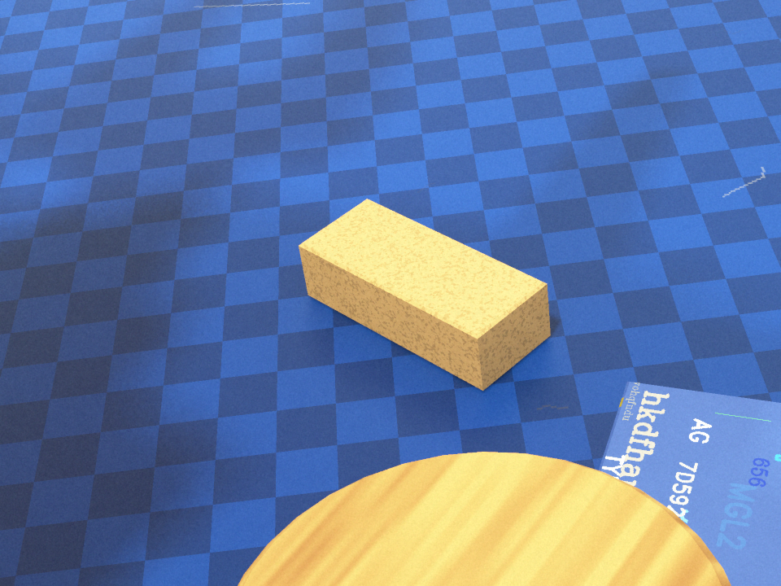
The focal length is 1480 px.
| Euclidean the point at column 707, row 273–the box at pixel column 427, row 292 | 88 mm |
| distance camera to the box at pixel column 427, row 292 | 417 mm |
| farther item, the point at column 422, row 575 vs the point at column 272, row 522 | the point at column 272, row 522 |
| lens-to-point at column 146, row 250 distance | 486 mm |
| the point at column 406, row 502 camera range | 242 mm |
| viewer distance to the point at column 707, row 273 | 442 mm |
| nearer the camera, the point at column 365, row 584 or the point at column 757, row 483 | the point at column 365, row 584 |
